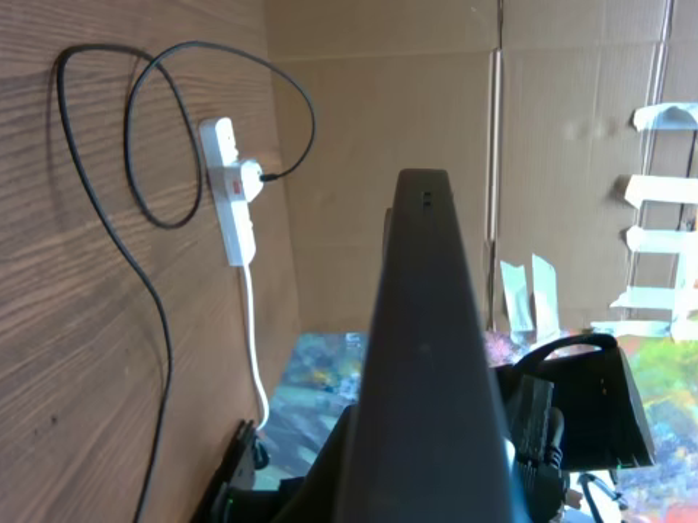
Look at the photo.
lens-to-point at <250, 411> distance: 0.760 m
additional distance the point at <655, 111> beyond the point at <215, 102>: 0.212 m
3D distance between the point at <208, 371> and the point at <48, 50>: 0.392 m
